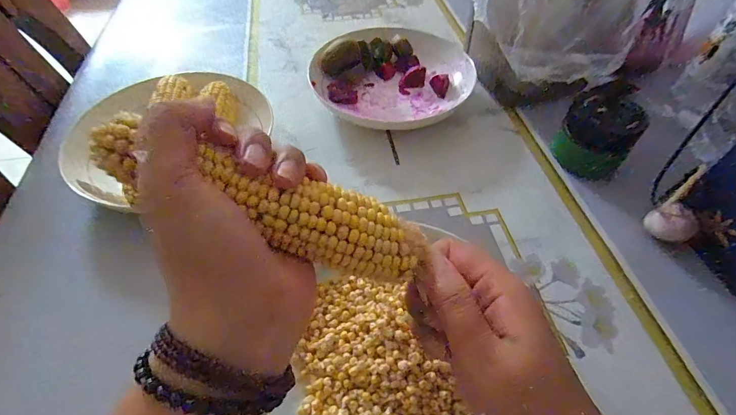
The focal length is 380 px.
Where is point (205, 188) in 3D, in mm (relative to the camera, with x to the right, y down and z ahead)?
(-68, -8, 158)

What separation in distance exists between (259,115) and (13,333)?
0.982ft

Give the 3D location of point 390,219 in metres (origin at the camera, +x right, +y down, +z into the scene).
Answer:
(0.012, 0.006, 0.198)

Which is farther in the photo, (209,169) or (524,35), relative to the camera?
(524,35)

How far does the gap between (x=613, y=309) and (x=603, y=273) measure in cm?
3.4

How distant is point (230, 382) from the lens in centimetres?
15.4

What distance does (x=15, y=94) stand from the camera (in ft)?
1.49

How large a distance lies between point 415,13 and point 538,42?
304mm

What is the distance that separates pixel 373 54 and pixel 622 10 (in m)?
0.28

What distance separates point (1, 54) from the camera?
1.478 feet

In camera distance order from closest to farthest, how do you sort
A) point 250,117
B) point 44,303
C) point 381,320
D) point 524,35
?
1. point 381,320
2. point 44,303
3. point 524,35
4. point 250,117

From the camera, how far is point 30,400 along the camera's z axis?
31.2 centimetres

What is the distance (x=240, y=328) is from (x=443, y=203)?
0.27m

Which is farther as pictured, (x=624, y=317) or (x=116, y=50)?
(x=116, y=50)

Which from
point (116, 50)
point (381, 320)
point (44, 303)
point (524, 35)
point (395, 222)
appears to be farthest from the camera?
point (116, 50)

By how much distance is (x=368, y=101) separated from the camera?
479 mm

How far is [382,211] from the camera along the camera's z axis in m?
0.20

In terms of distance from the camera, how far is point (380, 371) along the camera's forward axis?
25.8 cm

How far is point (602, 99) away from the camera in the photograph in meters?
0.40

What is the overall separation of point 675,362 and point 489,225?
175 mm

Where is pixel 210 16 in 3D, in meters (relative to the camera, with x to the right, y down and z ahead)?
(-0.271, -0.328, 0.644)

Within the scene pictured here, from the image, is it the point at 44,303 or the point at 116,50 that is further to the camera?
the point at 116,50

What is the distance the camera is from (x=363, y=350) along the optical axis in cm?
26.9
